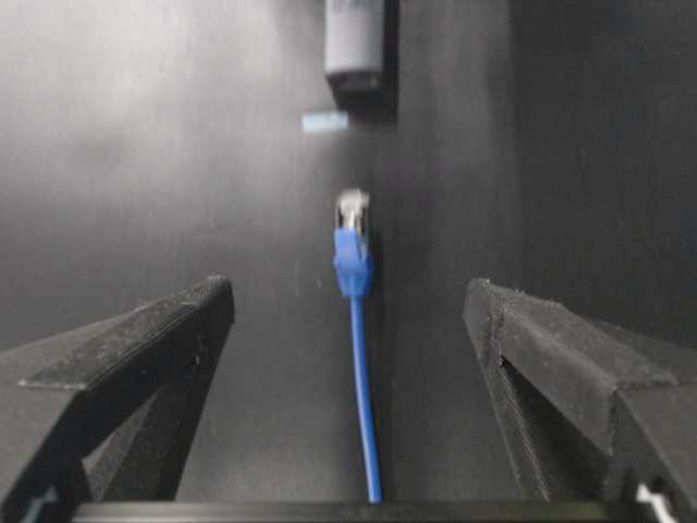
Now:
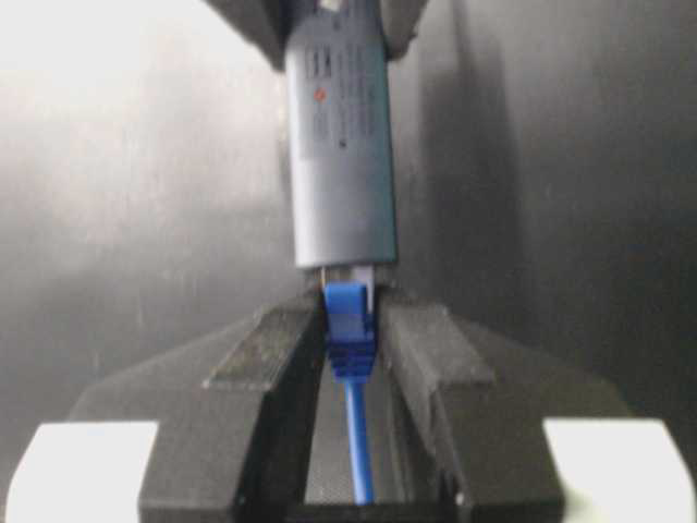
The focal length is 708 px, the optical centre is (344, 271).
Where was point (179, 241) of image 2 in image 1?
[204, 92]
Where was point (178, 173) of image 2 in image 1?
[209, 37]
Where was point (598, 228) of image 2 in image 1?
[548, 118]
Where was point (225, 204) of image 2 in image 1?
[247, 66]
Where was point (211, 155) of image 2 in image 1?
[240, 25]
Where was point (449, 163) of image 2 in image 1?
[436, 55]
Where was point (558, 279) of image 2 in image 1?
[512, 154]
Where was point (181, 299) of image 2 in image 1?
[202, 139]
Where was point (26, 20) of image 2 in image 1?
out of view
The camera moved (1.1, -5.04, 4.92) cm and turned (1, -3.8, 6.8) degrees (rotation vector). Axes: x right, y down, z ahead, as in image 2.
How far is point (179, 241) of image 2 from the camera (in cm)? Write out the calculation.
Same point in image 1: (204, 92)
Lens distortion: small
Corrected for the turn = (204, 92) rotated by (-1, 3.8, -6.8) degrees = (234, 122)
Parallax in y = 122 - 241 = -119 px
Pixels from centre = 122 - 271 = -149 px
Depth = (focal length × move down - pixels from centre × move ahead) / parallax = (708 × (-5.04) - (-149) × 4.92) / (-119) = (-3568.32 - (-733.08)) / (-119) = -2835.24 / (-119) = 23.8 cm
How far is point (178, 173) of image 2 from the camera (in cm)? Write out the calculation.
Same point in image 1: (209, 37)
Lens distortion: small
Corrected for the turn = (209, 37) rotated by (-1, 3.8, -6.8) degrees = (232, 68)
Parallax in y = 68 - 173 = -105 px
Pixels from centre = 68 - 271 = -203 px
Depth = (focal length × move down - pixels from centre × move ahead) / parallax = (708 × (-5.04) - (-203) × 4.92) / (-105) = (-3568.32 - (-998.76)) / (-105) = -2569.56 / (-105) = 24.5 cm
